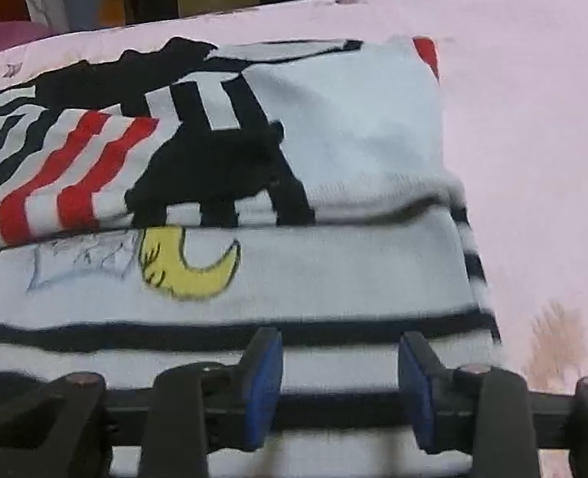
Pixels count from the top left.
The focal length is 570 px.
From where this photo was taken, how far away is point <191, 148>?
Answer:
Around 35.5 centimeters
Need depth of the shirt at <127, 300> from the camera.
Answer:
Around 27.3 centimeters
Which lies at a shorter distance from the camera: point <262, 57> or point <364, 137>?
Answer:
Point <364, 137>
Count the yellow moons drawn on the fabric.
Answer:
One
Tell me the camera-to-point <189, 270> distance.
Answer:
Around 28.5 centimeters
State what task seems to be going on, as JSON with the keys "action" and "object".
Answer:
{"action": "fold", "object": "striped garment"}
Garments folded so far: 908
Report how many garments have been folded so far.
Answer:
So far, 908 garments have been folded.
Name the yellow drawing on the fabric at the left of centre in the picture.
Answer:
A crescent moon with a face
